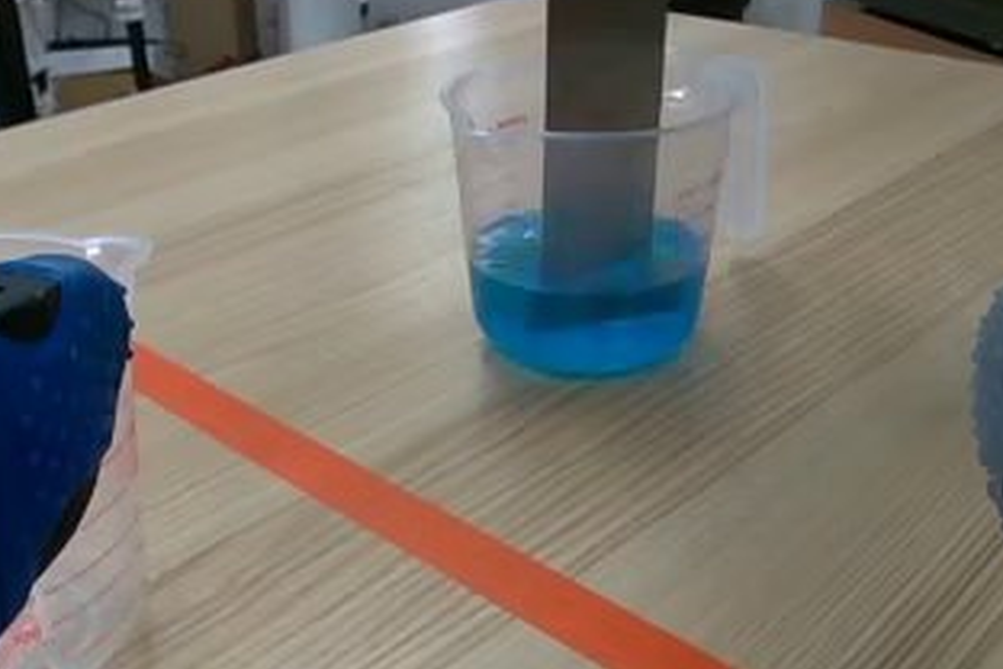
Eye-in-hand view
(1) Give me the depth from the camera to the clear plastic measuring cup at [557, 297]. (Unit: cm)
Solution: Roughly 39 cm from the viewpoint.
